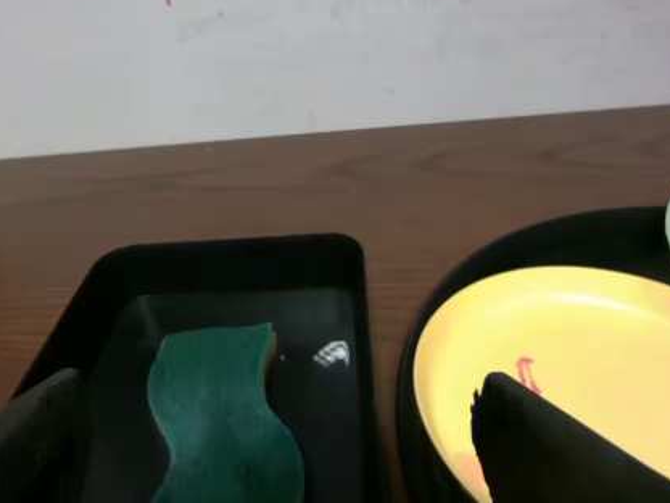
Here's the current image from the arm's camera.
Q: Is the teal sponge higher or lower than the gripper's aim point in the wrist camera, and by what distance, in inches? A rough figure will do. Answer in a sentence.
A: It's 5 inches down.
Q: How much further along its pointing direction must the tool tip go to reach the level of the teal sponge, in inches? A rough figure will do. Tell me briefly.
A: Around 3 inches to go.
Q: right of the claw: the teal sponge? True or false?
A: False
